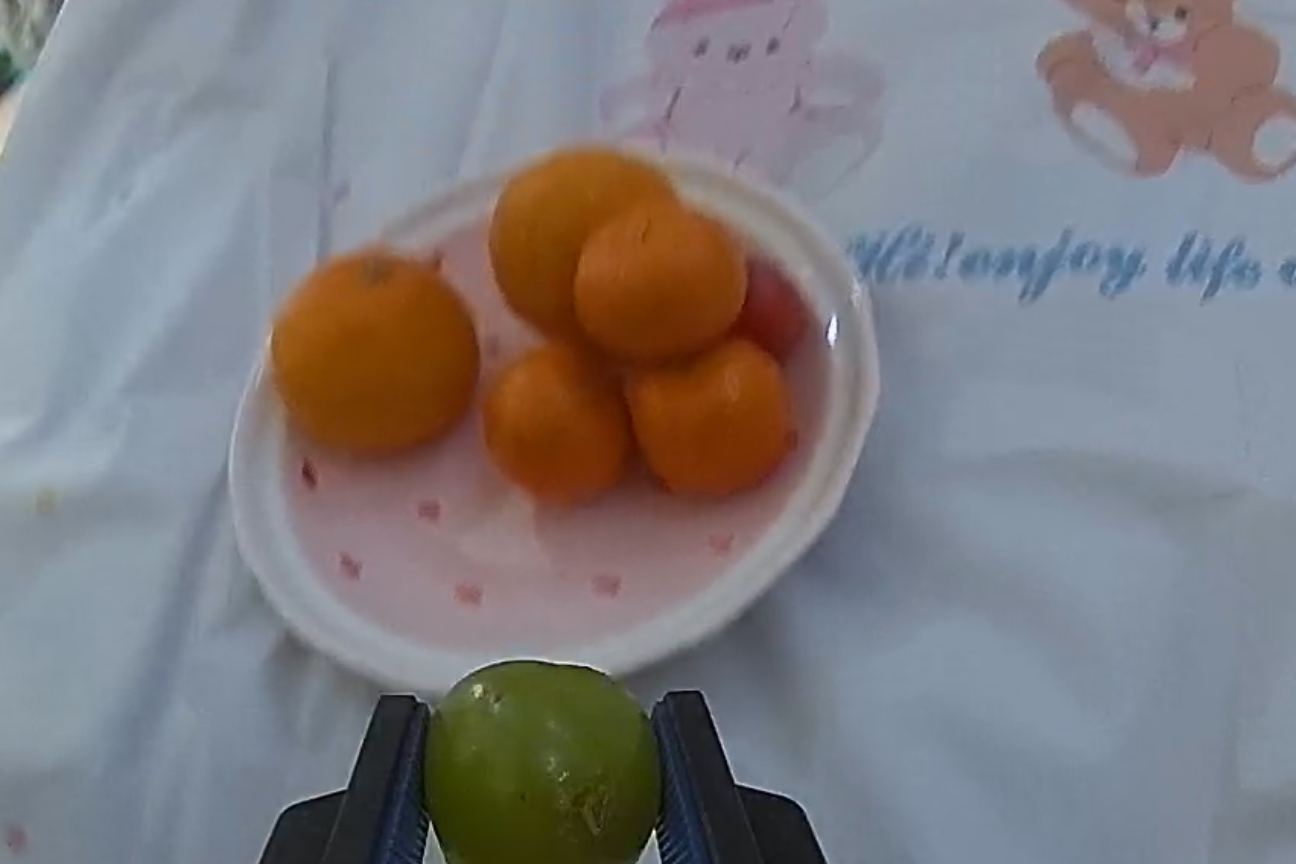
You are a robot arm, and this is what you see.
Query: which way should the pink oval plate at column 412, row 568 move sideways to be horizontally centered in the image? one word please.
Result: right
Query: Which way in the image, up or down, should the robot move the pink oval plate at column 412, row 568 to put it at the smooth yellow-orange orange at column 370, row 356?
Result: up
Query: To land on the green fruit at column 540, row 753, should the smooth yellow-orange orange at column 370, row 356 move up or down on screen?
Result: down
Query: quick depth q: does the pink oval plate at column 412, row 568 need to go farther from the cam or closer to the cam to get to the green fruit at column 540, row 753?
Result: closer
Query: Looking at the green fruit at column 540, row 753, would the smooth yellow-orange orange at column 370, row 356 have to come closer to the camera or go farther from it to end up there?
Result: closer
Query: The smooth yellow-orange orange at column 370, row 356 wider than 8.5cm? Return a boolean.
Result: False
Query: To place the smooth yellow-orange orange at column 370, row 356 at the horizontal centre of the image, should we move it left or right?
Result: right
